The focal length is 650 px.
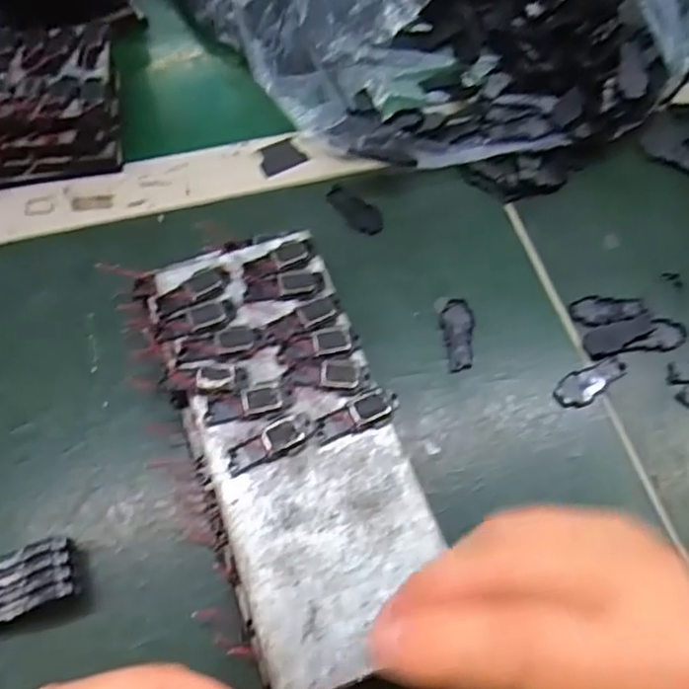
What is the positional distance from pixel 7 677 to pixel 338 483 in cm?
14.8

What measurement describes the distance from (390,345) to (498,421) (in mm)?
65

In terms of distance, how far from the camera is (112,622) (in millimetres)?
265

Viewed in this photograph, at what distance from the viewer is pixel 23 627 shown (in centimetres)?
26.1

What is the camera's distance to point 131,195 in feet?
1.22

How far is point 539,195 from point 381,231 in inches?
3.79

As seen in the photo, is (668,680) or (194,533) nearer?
(668,680)

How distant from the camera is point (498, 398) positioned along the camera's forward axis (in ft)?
1.03

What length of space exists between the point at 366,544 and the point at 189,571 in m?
0.08

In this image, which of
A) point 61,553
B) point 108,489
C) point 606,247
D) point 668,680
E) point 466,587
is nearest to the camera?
point 668,680

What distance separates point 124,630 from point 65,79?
0.965 ft

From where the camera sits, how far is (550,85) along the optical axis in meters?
0.40

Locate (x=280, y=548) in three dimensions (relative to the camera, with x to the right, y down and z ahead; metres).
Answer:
(-0.025, 0.080, 0.255)

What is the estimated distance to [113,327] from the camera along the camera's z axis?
330 millimetres

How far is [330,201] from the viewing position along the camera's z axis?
0.37 metres

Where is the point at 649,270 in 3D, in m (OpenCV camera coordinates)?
(0.165, -0.040, 0.352)

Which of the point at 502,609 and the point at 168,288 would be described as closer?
the point at 502,609

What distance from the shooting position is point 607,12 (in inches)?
16.63

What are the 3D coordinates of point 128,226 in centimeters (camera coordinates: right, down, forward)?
(-12.1, -6.6, 36.2)

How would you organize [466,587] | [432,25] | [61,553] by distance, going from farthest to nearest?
[432,25], [61,553], [466,587]

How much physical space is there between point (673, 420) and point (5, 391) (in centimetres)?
32.3

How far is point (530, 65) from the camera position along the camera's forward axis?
40.7cm

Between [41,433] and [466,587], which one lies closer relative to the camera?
[466,587]
